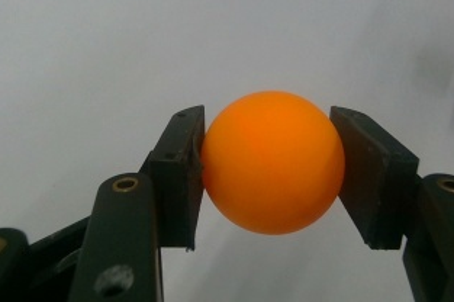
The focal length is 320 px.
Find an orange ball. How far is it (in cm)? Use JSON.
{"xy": [271, 153], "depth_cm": 8.3}
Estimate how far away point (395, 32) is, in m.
0.258
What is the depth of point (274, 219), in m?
0.085
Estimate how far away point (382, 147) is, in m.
0.078
